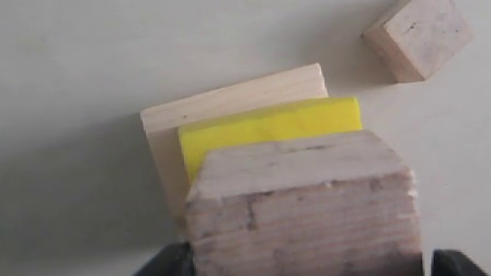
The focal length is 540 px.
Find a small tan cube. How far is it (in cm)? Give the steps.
Position in the image: (423, 30)
Endpoints: (384, 63), (454, 3)
Size in pixels = sqrt((454 - 384)**2 + (63 - 3)**2) = 92 px
Physical size ~ 5.1 cm
Distance = focal length * physical size / size in pixels = 540 * 5.1 / 92 = 29.9 cm
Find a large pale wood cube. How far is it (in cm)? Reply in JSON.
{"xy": [305, 230], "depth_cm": 10.6}
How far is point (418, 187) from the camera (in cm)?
34.0
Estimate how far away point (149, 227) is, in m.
0.302
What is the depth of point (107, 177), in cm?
29.5
